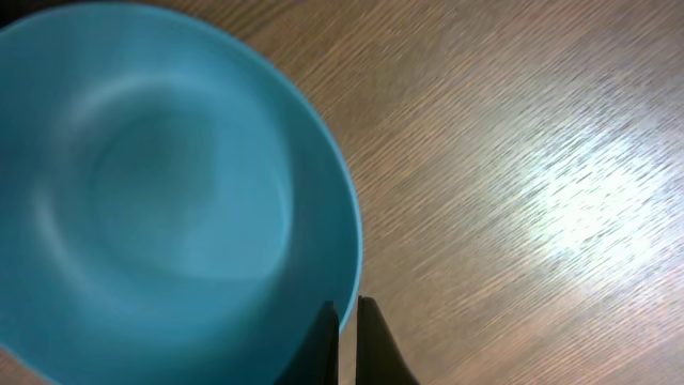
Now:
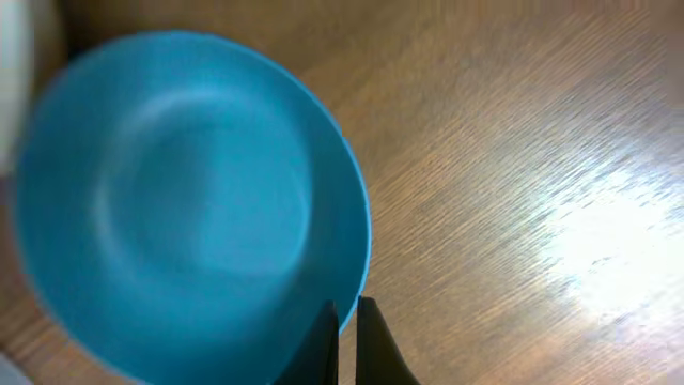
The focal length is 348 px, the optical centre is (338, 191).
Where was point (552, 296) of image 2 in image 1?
[541, 276]
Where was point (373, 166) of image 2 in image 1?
[347, 139]
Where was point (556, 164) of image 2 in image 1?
[551, 133]
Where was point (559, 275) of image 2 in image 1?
[550, 254]
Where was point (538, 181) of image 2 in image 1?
[531, 153]
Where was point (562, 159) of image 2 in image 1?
[559, 128]
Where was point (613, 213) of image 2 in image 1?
[610, 186]
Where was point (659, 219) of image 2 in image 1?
[658, 192]
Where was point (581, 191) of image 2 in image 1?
[578, 163]
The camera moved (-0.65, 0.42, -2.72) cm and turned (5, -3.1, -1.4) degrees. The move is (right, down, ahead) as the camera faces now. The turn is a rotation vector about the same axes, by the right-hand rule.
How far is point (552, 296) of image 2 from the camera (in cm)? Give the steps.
Match in image 1: (541, 276)
Lens distortion: small
With the camera's turn undone = (541, 276) rotated by (-5, 3.1, 1.4) degrees = (570, 318)
Shift in y = 318 − 296 = 22 px
Pixels from centre = 318 − 191 = 127 px
Depth = (focal length × move down − pixels from centre × move ahead) / shift = (348 × 0.42 − 127 × (-2.72)) / 22 = (146.16 − (-345.44)) / 22 = 491.6 / 22 = 22.3 cm
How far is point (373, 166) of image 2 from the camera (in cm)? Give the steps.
Match in image 1: (347, 139)
Lens distortion: small
With the camera's turn undone = (347, 139) rotated by (-5, 3.1, 1.4) degrees = (367, 170)
Shift in x = 367 − 373 = -6 px, too small to triangulate
Estimated depth ≈ 21.7 cm
